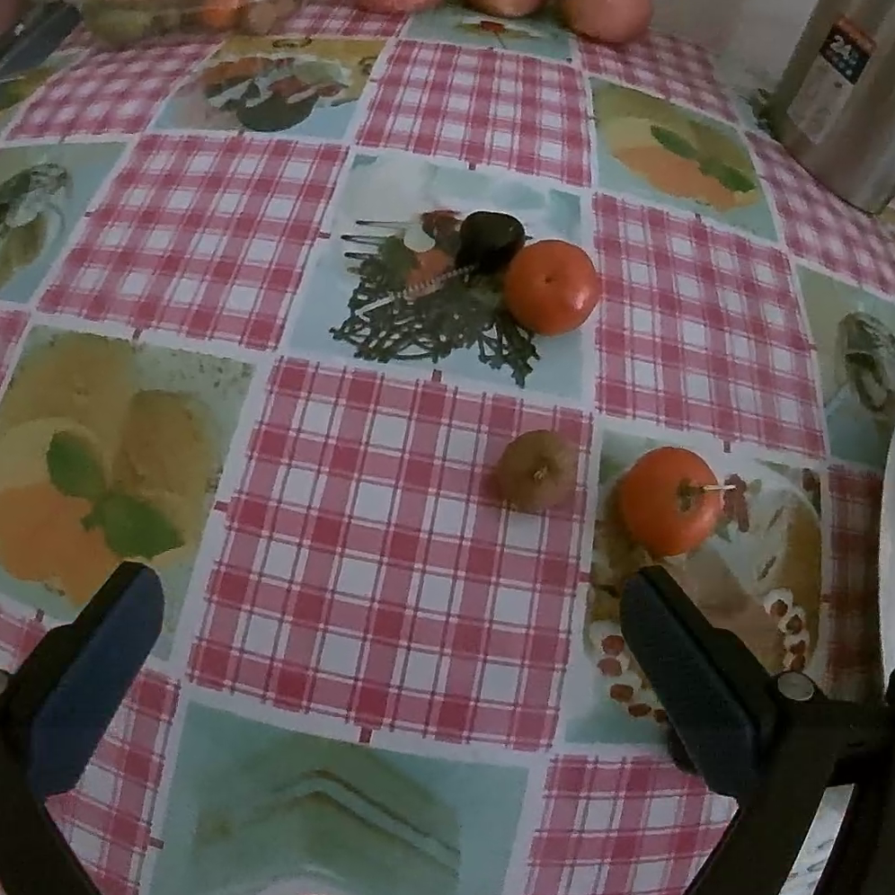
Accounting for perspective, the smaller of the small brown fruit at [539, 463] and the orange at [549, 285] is the small brown fruit.
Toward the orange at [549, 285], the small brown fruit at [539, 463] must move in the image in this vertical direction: up.
